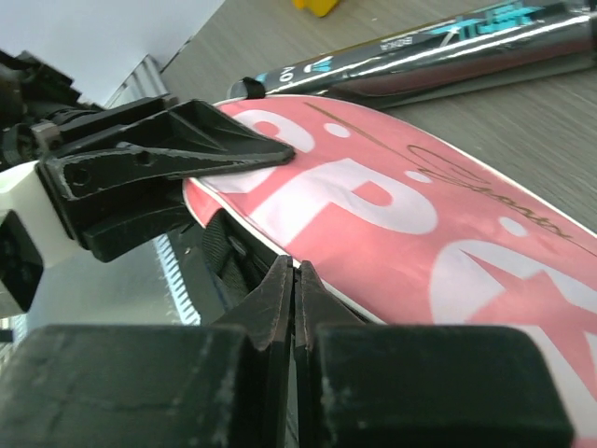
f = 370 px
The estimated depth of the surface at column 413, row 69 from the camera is 324mm.
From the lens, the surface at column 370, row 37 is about 430mm away.
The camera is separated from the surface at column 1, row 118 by 217mm.
